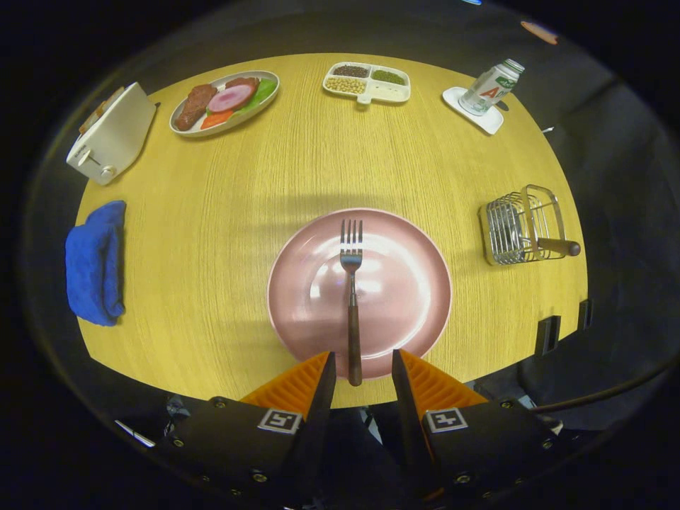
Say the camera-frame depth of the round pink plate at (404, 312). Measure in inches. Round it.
10 inches from the camera.
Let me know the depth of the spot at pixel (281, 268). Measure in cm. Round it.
24 centimetres from the camera.
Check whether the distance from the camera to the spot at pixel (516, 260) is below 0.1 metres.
nope
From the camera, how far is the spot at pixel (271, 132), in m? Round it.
0.29 metres or so.
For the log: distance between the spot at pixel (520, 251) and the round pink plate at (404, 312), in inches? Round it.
Roughly 7 inches in a straight line.
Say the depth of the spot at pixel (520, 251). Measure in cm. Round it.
I'd say 22 centimetres.
